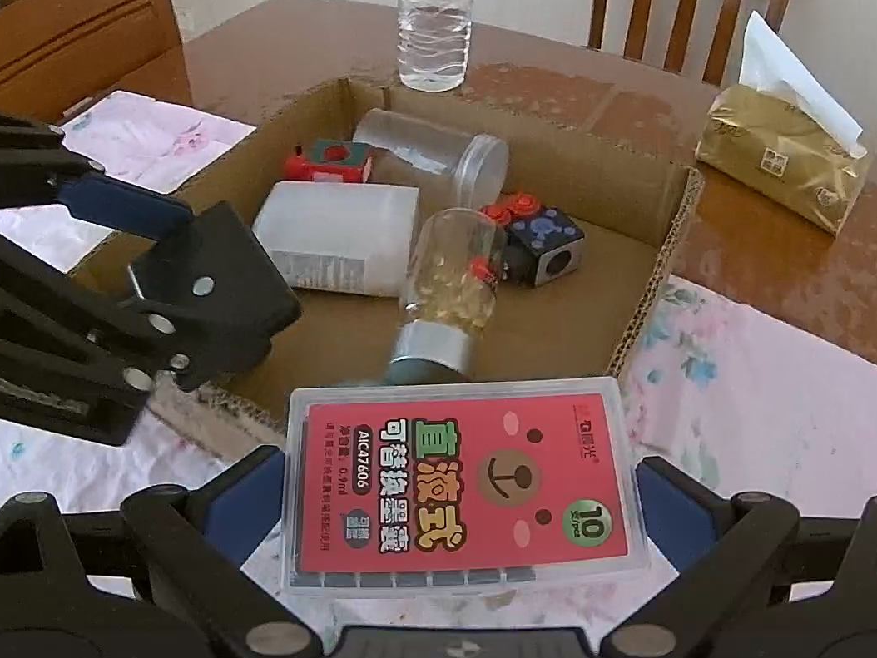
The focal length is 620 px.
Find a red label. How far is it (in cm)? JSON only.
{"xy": [458, 482], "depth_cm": 13.4}
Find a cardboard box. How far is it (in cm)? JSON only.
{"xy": [633, 205], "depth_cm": 36.2}
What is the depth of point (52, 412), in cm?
11.5
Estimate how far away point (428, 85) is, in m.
0.53
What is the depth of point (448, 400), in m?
0.15
